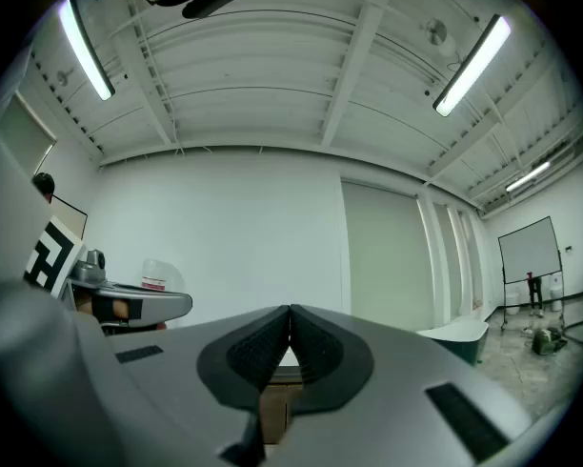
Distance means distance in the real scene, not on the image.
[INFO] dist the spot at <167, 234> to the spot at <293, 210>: 128 cm.
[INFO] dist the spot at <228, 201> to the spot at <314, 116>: 137 cm.
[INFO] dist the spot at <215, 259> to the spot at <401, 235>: 234 cm.
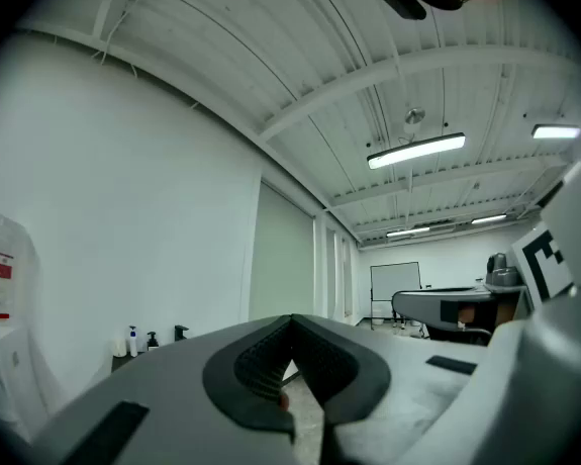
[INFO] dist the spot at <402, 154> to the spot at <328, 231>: 247 cm.
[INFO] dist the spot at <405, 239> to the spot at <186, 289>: 538 cm.
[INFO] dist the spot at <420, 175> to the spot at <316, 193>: 204 cm.
